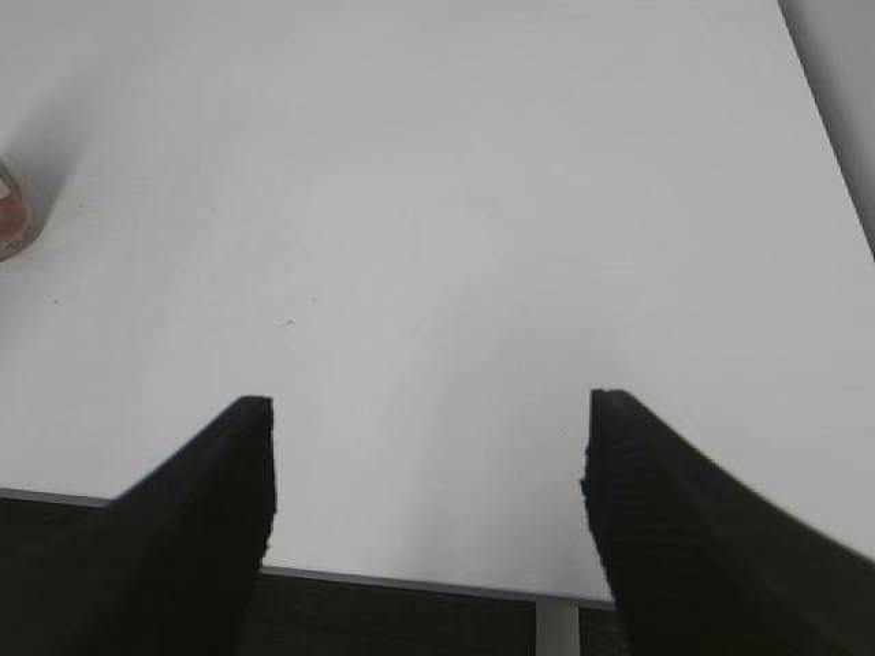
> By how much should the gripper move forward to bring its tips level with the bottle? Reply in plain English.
Still 11.3 in.
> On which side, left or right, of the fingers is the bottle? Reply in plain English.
Left, as far as I can tell.
